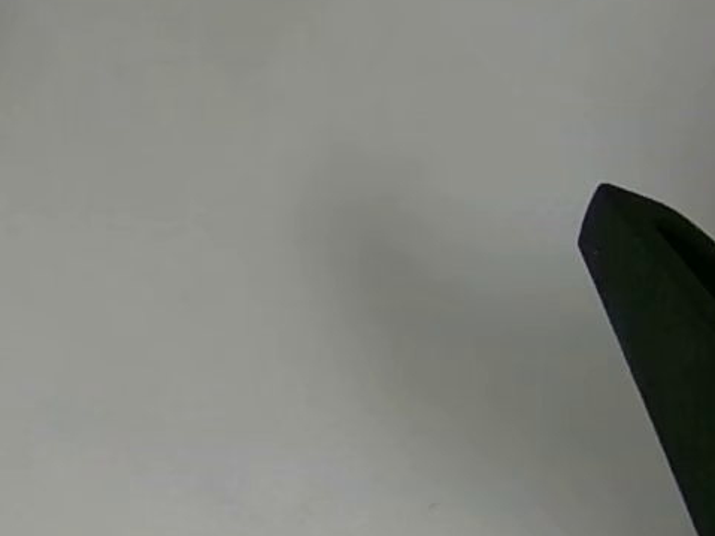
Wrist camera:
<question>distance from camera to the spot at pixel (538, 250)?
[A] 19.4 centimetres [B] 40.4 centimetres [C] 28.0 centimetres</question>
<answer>C</answer>
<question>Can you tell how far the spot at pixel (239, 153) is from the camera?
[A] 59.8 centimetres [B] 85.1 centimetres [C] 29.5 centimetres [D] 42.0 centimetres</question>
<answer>C</answer>
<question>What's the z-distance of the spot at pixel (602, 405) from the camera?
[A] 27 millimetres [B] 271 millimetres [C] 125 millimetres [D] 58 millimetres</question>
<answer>B</answer>
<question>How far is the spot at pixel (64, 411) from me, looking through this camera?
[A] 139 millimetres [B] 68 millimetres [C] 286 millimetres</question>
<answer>C</answer>
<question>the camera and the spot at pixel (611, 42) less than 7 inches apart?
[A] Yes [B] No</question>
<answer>B</answer>
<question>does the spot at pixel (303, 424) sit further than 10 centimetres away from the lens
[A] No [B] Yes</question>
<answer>B</answer>
